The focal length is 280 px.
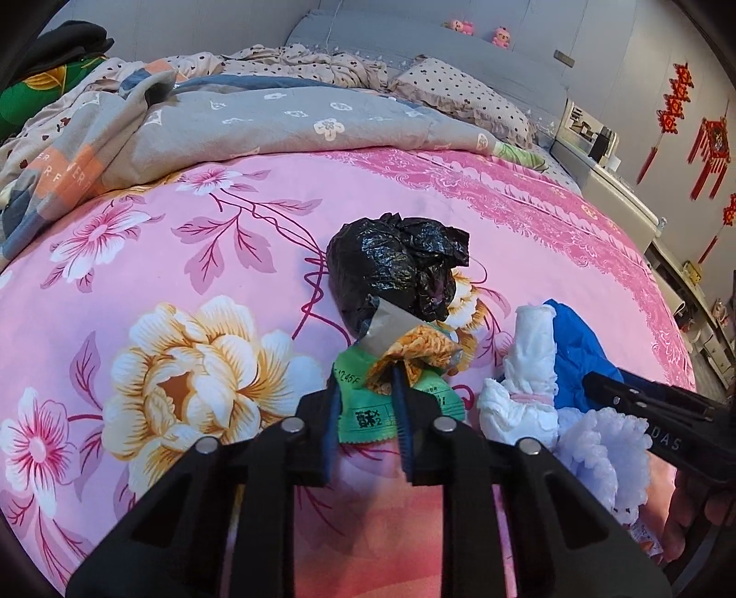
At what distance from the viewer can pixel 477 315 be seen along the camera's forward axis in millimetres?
179

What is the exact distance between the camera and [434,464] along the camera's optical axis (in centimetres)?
6.6

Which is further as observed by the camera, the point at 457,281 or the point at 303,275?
the point at 457,281

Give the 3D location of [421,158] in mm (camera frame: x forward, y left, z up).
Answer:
(397, -81, 218)

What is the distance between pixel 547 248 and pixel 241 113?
1.498 ft

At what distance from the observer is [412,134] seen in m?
0.395

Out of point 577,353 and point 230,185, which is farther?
point 230,185

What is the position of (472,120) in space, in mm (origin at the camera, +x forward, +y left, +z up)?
(1117, -503, 872)

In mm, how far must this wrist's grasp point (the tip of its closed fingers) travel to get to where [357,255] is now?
59

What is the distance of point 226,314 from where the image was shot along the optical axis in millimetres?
140

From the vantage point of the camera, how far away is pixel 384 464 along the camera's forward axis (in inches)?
4.18

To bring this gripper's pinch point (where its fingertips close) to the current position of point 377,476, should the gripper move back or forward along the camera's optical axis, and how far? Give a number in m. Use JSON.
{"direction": "back", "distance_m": 0.029}

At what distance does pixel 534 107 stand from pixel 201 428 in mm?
1976

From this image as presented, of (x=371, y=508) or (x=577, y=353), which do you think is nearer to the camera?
(x=371, y=508)

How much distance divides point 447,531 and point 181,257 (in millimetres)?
194

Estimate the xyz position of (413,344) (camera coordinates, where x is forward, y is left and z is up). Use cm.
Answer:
(10.9, -1.7, -1.8)

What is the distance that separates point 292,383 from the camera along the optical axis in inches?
5.05

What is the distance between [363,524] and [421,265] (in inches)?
4.90

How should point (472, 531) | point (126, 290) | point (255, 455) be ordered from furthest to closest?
point (126, 290), point (255, 455), point (472, 531)

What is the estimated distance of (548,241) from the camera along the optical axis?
0.988 ft

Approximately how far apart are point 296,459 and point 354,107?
0.556m

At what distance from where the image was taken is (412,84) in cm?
111.3

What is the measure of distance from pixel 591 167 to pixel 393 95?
95.9 centimetres

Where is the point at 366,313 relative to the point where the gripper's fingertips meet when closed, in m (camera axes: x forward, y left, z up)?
(0.010, 0.001, 0.027)

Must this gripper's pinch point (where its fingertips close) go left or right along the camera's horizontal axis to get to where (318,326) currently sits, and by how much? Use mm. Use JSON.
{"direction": "left", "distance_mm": 28}

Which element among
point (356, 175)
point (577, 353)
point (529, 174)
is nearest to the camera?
point (577, 353)

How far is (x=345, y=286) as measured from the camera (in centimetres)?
14.7
